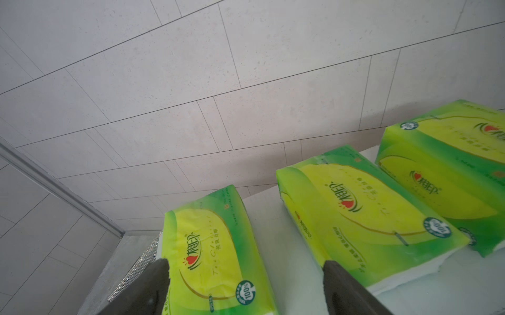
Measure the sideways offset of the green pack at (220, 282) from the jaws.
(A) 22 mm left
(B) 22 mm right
A
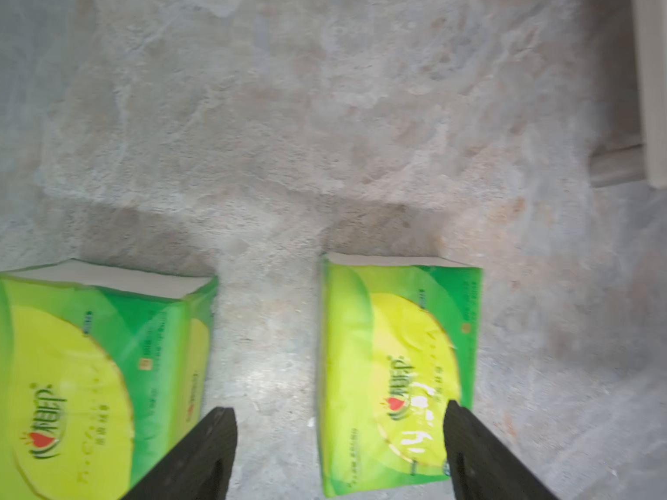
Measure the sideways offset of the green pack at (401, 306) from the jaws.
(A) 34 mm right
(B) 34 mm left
A
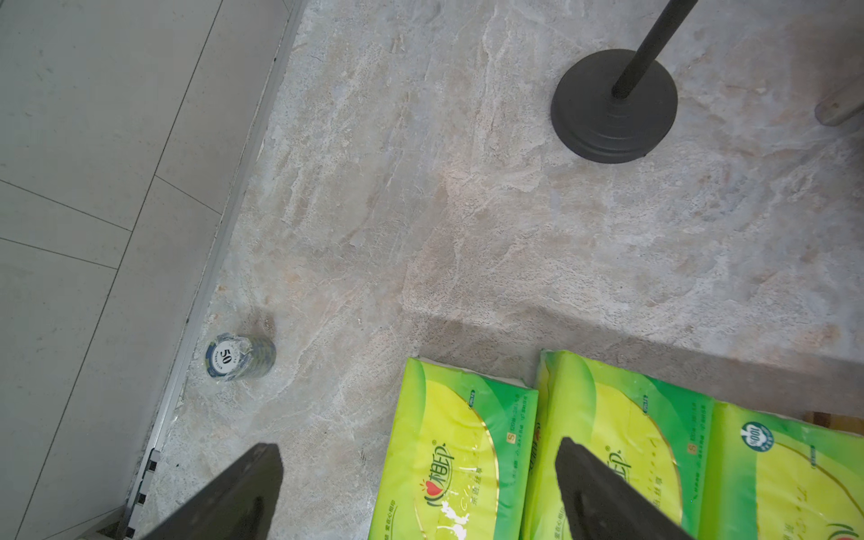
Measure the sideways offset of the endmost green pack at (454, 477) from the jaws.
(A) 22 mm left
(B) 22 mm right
B
